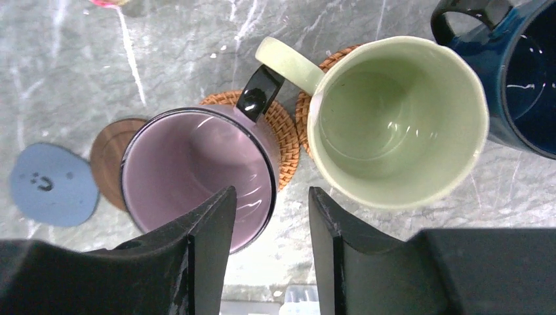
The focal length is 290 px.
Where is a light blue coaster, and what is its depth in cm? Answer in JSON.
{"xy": [54, 190], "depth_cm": 26.8}
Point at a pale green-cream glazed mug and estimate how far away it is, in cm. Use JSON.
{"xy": [398, 119], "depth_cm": 22.4}
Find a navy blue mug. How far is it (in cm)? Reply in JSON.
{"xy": [506, 48], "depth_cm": 13.8}
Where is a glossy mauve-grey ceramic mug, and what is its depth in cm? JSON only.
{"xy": [203, 149], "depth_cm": 24.1}
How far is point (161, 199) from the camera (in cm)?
18.2
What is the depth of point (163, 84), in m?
0.24
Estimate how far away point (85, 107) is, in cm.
25.0
